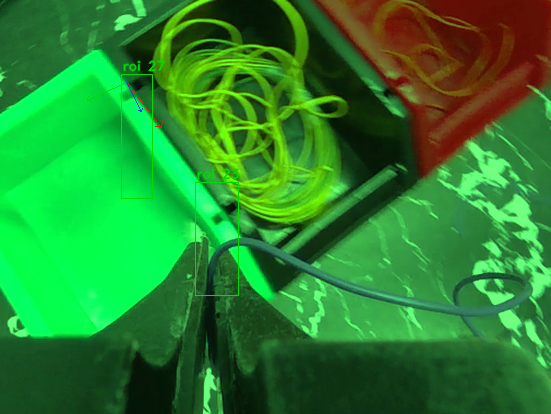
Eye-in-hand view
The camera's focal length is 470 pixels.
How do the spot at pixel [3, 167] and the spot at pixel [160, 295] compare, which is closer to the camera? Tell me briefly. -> That would be the spot at pixel [160, 295].
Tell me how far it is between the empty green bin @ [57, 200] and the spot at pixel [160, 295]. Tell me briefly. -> Estimated: 26 cm.
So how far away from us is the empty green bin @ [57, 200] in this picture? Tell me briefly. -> The depth is 32 cm.
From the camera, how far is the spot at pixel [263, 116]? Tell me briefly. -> Roughly 35 cm.
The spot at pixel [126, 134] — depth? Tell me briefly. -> The depth is 33 cm.
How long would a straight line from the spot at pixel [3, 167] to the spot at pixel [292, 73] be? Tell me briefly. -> 20 cm or so.
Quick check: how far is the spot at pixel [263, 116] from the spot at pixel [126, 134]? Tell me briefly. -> About 10 cm.
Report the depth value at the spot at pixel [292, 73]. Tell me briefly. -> The spot at pixel [292, 73] sits about 33 cm away.
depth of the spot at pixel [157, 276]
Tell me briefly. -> That's 32 cm.
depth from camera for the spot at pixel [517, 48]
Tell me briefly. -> About 33 cm from the camera.
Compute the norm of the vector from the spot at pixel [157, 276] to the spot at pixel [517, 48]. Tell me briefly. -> I get 29 cm.
